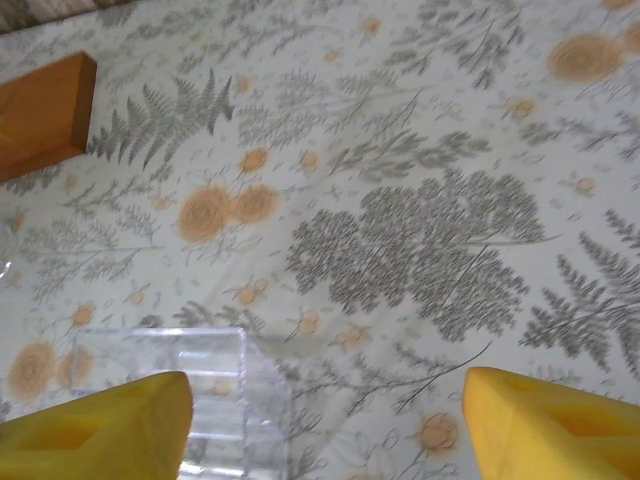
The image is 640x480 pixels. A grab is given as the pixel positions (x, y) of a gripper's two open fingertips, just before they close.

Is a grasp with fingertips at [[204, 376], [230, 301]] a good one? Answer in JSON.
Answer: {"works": true}

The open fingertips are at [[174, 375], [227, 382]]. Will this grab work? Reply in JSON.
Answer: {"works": false, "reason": "misses"}

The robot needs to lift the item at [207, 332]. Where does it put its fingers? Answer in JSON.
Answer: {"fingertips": [[178, 336], [239, 328]]}

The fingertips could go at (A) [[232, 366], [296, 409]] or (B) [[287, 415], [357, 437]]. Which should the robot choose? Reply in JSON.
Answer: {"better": "A", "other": "misses"}

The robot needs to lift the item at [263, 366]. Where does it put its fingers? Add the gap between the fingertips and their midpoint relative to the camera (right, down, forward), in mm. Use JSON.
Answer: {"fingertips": [[233, 387], [288, 421]], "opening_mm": 36, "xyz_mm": [-33, 85, 201]}

